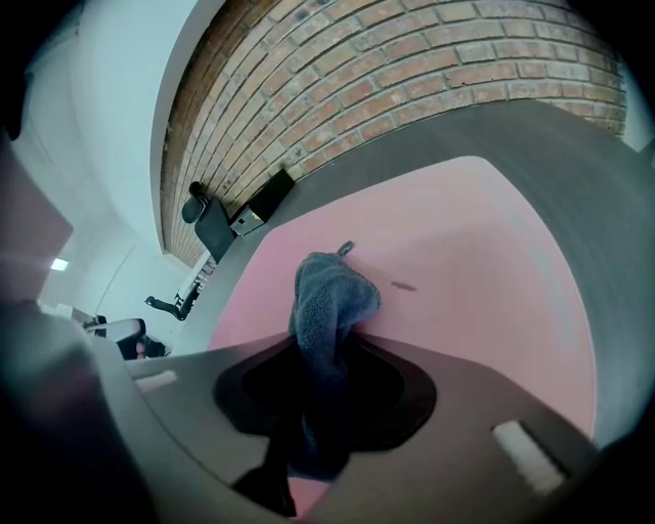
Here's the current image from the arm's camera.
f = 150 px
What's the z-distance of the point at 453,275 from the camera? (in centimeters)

9.2 centimeters

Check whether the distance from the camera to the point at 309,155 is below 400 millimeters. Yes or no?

no

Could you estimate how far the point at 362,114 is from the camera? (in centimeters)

35.6 centimeters

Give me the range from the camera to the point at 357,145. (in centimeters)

44.0 centimeters

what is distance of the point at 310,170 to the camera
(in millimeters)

557 millimeters

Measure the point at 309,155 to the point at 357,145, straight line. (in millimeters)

177 millimeters

